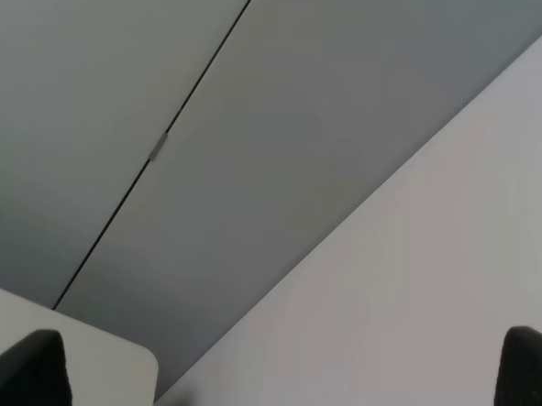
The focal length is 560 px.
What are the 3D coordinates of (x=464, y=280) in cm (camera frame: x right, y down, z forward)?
(19.8, 8.0, 57.8)

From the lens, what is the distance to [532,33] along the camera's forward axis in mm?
697

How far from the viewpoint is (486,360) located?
1.668 ft

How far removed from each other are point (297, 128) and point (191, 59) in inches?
6.42

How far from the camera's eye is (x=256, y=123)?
721 millimetres

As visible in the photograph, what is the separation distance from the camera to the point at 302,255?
853 mm

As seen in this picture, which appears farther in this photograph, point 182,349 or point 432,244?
point 182,349

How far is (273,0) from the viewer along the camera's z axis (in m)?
0.639

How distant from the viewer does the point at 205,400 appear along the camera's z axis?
86.6 cm

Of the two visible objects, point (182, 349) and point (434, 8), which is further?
point (182, 349)

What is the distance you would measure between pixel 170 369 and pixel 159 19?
58.7 centimetres

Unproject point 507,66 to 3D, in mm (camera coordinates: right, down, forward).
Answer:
(298, -172, 714)

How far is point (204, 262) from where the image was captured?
83.8 cm

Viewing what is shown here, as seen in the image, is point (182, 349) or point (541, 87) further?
point (182, 349)

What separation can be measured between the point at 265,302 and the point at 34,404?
2.573ft

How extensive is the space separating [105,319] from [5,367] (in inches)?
32.37

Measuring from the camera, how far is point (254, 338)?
0.848 meters

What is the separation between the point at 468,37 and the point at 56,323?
64.9cm

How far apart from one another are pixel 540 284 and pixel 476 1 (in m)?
0.350

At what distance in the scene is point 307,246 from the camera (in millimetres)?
845

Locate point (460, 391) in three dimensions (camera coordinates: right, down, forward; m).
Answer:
(0.172, 0.171, 0.513)
